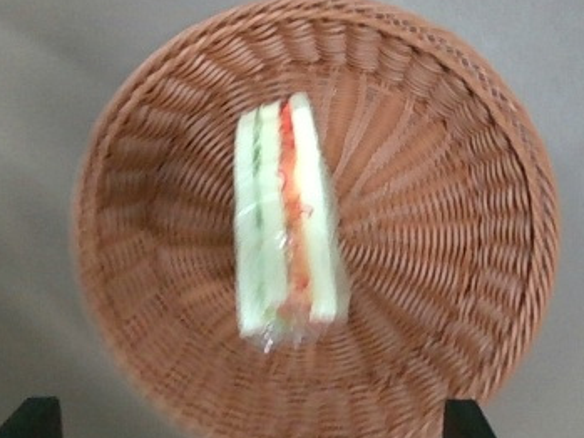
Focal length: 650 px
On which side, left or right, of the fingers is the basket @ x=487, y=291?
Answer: right
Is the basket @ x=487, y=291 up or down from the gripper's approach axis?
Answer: down
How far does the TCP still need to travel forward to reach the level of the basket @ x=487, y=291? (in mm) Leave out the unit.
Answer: 248
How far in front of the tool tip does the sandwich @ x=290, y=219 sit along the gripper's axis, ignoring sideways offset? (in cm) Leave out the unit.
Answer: 19.6
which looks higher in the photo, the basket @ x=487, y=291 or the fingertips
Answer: the basket @ x=487, y=291
